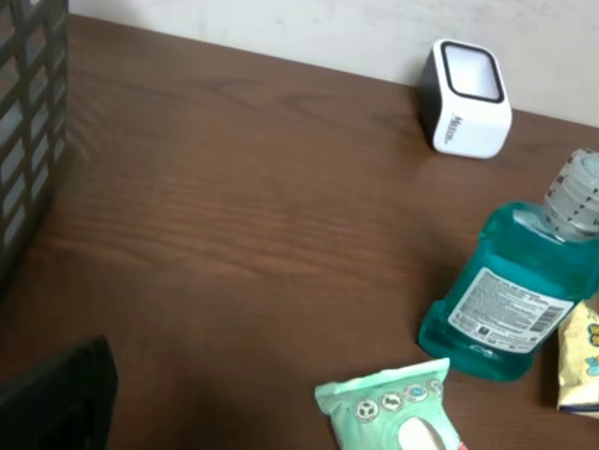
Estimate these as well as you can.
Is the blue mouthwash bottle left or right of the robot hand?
right
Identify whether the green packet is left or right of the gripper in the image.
right
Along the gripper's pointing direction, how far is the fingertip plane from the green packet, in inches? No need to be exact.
4
